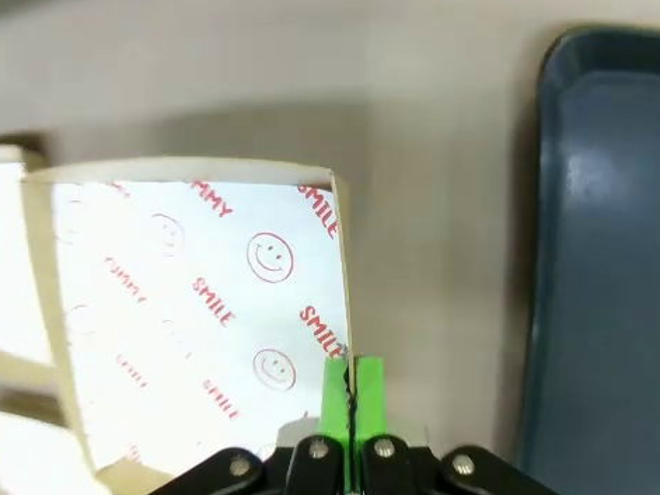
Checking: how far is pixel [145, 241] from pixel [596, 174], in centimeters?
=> 20.3 cm
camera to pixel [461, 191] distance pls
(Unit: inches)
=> 9.4 in
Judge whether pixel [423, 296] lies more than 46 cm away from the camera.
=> No
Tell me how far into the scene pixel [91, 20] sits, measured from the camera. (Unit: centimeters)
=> 23.7 cm
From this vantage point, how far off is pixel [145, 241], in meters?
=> 0.173 m
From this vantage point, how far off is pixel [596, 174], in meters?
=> 0.221 m
